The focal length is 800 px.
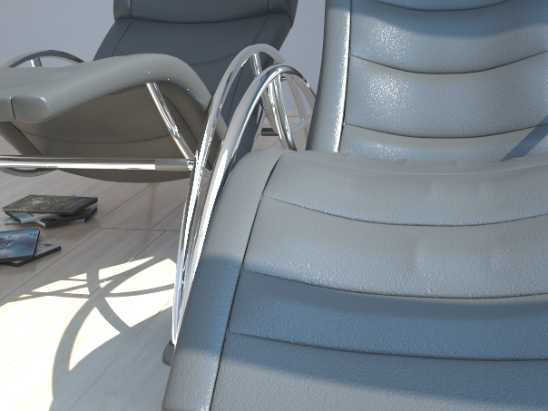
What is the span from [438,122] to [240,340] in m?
1.16

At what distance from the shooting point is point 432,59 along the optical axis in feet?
7.13

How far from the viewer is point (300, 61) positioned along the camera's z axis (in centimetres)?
495

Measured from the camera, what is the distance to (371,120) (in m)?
2.12

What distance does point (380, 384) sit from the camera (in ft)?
3.42

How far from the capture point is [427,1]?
2244 millimetres

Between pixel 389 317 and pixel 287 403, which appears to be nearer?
pixel 287 403

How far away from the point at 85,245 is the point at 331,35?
1.16 m

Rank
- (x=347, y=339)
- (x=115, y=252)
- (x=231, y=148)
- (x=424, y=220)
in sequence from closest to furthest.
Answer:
(x=347, y=339), (x=424, y=220), (x=231, y=148), (x=115, y=252)

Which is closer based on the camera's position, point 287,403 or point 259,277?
point 287,403

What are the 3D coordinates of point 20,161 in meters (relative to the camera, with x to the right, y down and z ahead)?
(-0.68, -0.12, 2.15)

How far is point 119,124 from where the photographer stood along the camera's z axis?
220 cm

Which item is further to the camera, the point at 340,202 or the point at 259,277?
the point at 340,202

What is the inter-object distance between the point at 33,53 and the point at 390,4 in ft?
3.91

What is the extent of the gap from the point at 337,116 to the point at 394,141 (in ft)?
0.54

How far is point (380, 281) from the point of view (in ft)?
3.95

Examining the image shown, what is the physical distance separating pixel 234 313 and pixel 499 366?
0.37m

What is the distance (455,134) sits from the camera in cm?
209

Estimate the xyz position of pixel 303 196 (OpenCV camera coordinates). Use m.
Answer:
(0.05, -0.02, 1.37)

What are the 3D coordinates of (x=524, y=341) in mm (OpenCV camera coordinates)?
(327, 177, 1055)

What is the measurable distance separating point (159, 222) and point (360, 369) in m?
2.02

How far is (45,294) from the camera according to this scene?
93.1 inches

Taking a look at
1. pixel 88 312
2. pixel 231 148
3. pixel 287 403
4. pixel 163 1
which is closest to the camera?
pixel 287 403
